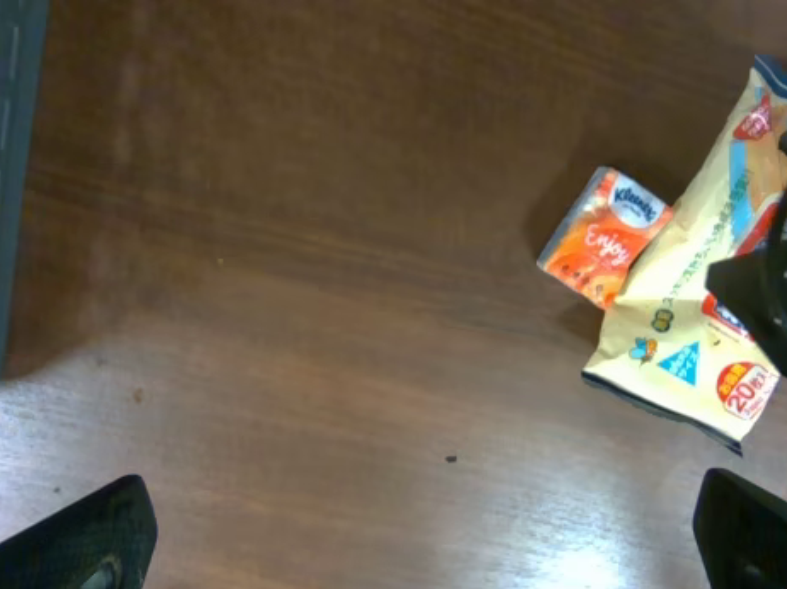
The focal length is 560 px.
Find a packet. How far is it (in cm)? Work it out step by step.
Location: (619, 215)
Edge pixels: (570, 288), (638, 186)
Span in pixels = sqrt((638 - 570)^2 + (288 - 186)^2) = 123 px
True span ≈ 7.4 cm
Depth = focal length * true span / span in pixels = 560 * 7.4 / 123 = 33.7 cm
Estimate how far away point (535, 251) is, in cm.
36.7
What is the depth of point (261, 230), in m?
0.35
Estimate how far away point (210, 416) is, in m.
0.37
